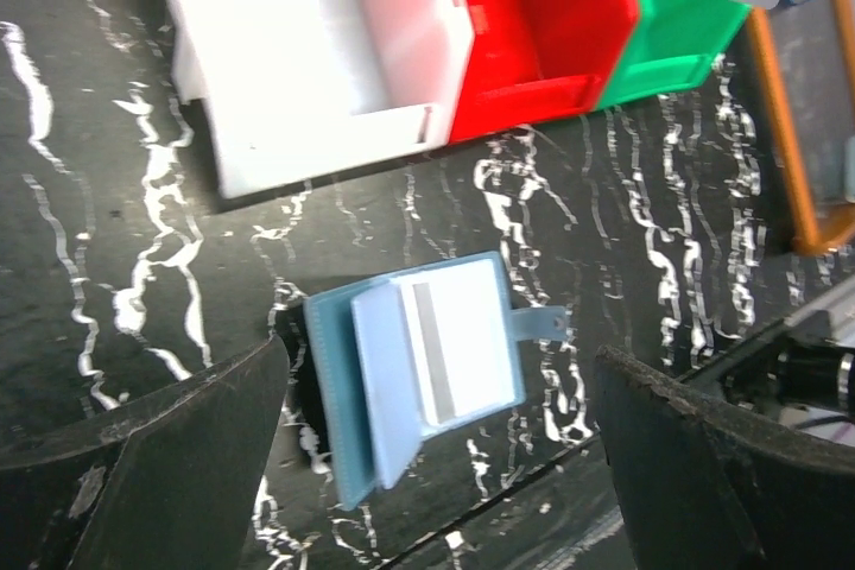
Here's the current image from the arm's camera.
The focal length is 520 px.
Along the viewing direction, how far away is the soft blue bifold card holder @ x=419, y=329? Answer in a sentence.
It's 302 millimeters away.

left or right of the gripper, the red plastic bin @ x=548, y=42? Tell me briefly.
Confirmed: right.

Along the gripper's forward direction, how far do the fingertips have left to the red plastic bin? Tell me briefly.
Around 260 millimeters to go.

left or right of the gripper, the soft blue bifold card holder? Tell me briefly.
Should be left.

